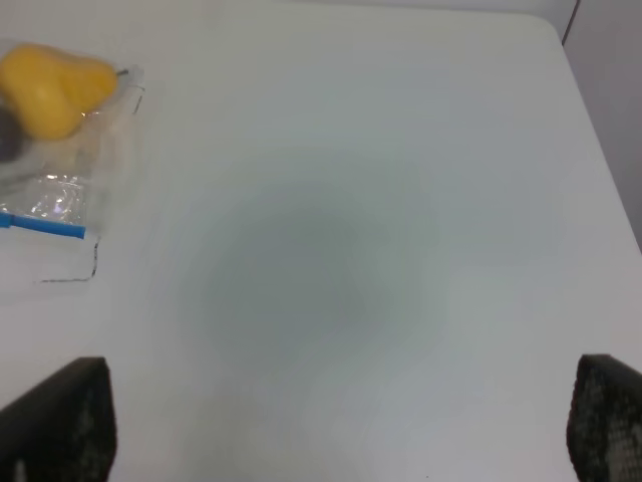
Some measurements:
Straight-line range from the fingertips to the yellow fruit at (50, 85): 17.5 in.
